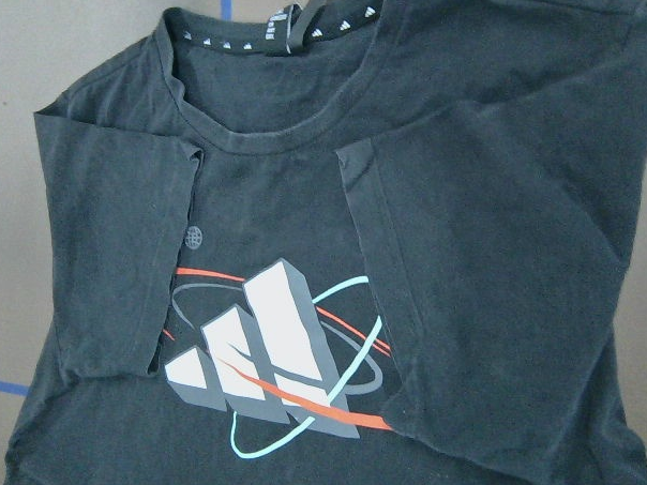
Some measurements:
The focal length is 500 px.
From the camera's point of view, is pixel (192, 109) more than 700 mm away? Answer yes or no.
No
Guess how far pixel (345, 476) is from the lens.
I'd estimate 319 mm.
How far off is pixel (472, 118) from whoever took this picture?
It's 290 mm away.
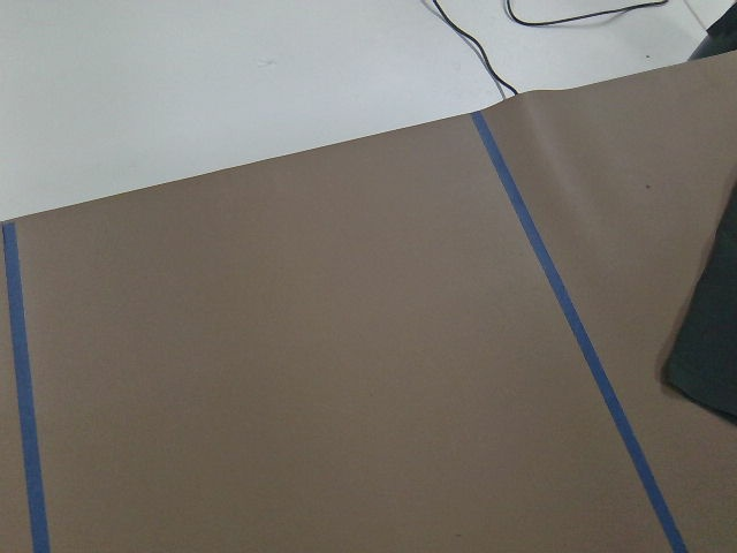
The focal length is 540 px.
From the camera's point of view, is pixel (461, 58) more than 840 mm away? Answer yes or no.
No
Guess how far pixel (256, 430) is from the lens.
I'd estimate 376 mm.
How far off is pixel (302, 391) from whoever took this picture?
It's 388 mm away.
